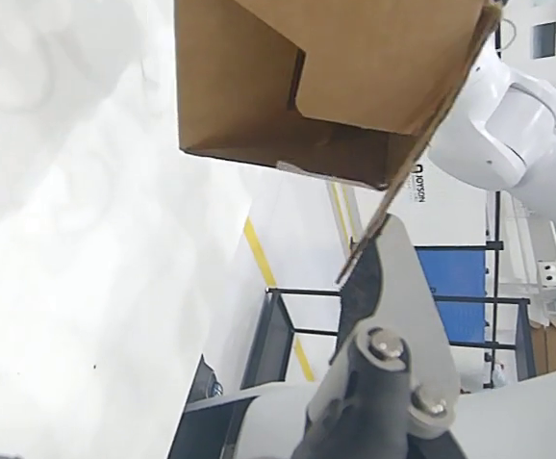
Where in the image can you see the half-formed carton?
(326, 7)

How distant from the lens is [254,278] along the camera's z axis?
243.2cm

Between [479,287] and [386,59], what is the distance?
392.2 centimetres

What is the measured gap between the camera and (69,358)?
0.307m

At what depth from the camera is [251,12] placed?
12.5 centimetres

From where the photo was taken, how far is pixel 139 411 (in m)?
0.396

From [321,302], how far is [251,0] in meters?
3.046

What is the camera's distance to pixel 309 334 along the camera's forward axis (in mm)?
2827

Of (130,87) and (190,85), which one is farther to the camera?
(130,87)

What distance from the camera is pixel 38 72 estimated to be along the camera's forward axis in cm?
27.5

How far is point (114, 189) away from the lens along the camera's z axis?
0.362 metres

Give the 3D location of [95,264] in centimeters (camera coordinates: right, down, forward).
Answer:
(-13.7, 2.8, 33.8)

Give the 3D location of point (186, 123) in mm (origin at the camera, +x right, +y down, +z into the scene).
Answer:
(-33, -39, 169)

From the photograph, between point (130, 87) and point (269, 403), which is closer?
point (130, 87)

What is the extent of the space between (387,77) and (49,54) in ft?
0.813

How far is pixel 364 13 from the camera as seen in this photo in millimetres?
123

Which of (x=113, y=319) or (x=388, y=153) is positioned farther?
(x=113, y=319)

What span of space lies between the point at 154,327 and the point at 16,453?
17.6 centimetres
